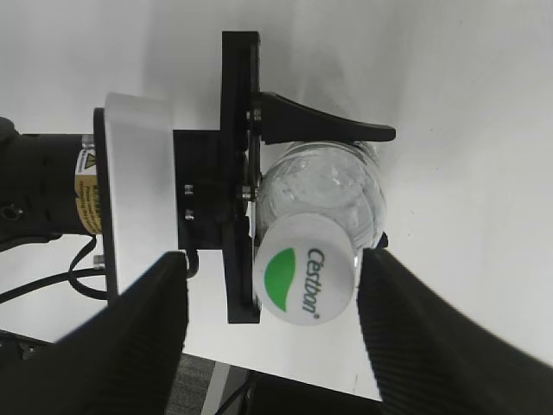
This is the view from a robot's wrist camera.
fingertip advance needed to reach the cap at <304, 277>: 0.7 cm
